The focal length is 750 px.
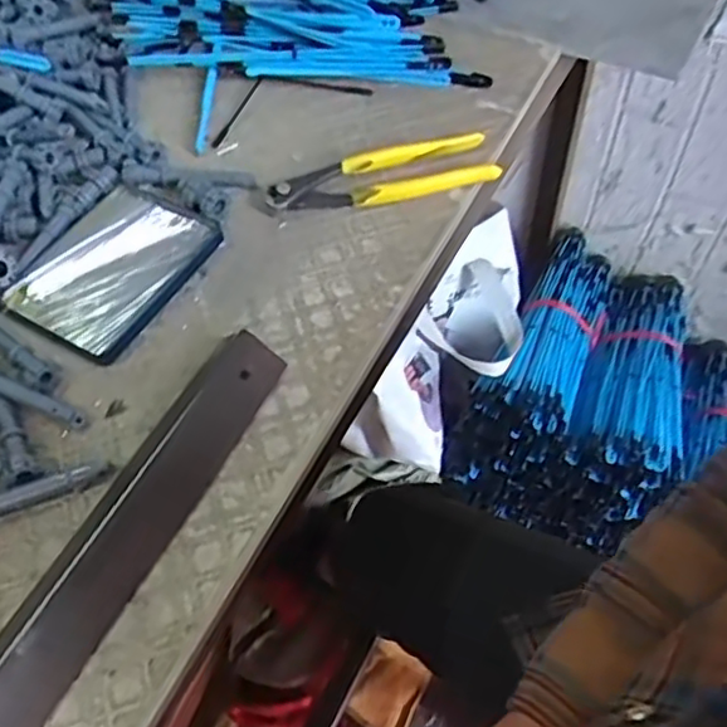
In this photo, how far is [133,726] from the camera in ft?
1.168

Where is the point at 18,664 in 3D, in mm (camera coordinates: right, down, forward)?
(-159, 139, 347)

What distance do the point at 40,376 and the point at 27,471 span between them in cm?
6.1

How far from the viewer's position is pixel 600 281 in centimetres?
95.8

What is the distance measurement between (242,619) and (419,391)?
0.390 meters

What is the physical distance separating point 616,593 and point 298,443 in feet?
0.630

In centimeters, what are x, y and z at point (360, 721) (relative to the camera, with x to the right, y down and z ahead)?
(-0.4, 48.0, 101.2)

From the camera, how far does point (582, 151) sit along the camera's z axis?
897 mm

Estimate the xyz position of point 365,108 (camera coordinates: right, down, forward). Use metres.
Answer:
(0.001, -0.201, 0.595)

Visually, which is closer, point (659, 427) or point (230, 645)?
point (659, 427)

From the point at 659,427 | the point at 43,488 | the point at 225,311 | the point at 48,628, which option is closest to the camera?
the point at 48,628

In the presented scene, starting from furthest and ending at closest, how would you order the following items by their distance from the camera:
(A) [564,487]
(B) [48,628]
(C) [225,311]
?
1. (A) [564,487]
2. (C) [225,311]
3. (B) [48,628]

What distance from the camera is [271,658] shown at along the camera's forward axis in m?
1.003

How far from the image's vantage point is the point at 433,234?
0.508 m

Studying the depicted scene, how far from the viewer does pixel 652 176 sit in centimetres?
86.6

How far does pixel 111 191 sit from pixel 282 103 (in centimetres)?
15.6

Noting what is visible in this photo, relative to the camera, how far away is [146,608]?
15.21 inches

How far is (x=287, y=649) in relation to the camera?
0.998 metres

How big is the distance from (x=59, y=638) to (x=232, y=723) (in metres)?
0.738

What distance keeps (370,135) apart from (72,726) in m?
0.431

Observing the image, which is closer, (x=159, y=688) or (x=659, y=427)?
(x=159, y=688)

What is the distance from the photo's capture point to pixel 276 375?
454 millimetres

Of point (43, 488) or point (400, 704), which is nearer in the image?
point (43, 488)
